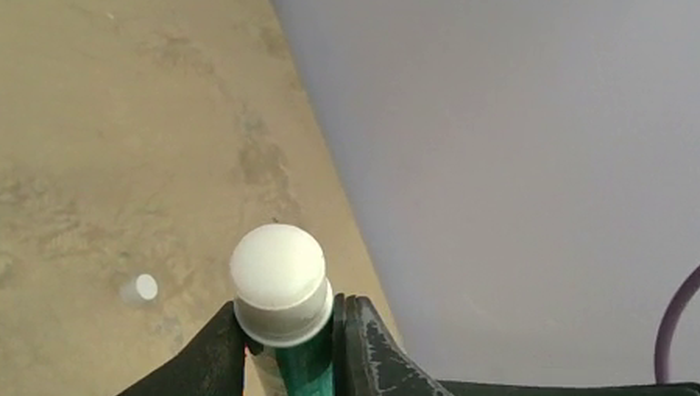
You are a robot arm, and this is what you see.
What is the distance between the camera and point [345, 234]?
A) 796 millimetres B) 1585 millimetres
A
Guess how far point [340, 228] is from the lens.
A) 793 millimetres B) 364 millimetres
A
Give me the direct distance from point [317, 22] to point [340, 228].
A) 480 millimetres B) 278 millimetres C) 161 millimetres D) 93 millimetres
B
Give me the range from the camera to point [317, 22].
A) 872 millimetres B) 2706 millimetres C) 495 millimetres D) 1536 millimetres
A
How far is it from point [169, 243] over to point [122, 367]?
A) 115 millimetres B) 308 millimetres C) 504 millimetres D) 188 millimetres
A
